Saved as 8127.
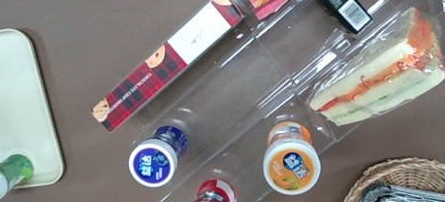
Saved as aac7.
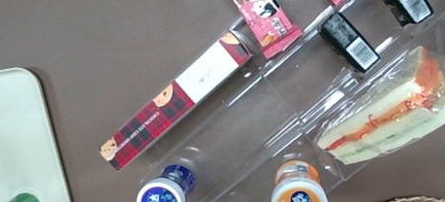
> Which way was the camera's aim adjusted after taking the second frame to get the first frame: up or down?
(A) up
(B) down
(B) down
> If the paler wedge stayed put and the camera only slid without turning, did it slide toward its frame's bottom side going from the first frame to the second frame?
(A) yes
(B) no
(B) no
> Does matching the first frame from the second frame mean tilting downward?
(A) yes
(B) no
(A) yes
